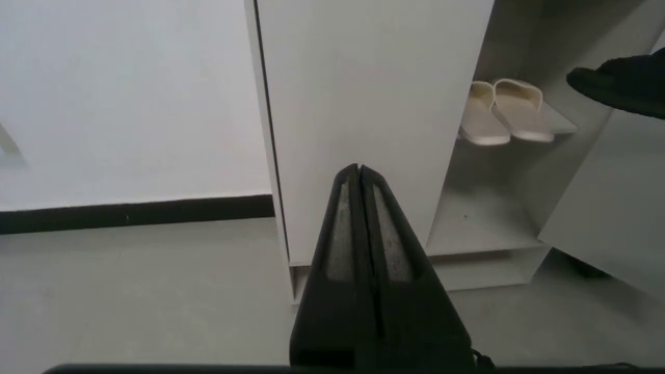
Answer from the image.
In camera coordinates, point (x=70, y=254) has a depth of seventy-three centimetres.
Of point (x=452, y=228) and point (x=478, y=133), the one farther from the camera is point (x=452, y=228).
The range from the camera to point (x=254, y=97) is sixty-three centimetres.
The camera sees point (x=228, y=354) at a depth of fifty-nine centimetres.
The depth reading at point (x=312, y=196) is forty-five centimetres.
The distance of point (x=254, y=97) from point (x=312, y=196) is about twenty-eight centimetres.
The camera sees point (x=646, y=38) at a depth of forty centimetres.
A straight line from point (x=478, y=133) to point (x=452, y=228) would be twenty-two centimetres long.
